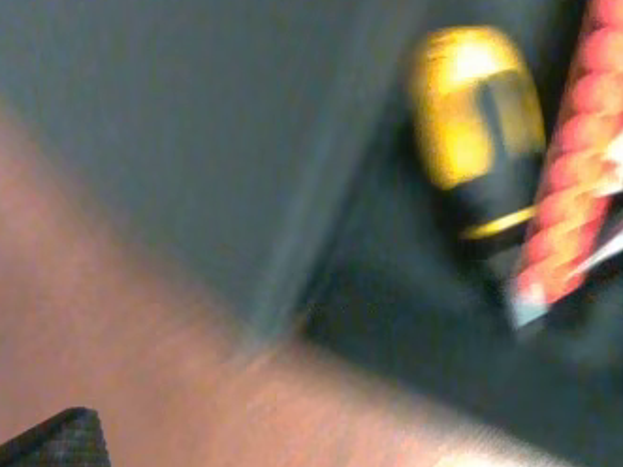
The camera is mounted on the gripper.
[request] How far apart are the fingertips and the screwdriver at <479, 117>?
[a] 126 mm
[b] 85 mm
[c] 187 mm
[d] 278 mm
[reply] [a]
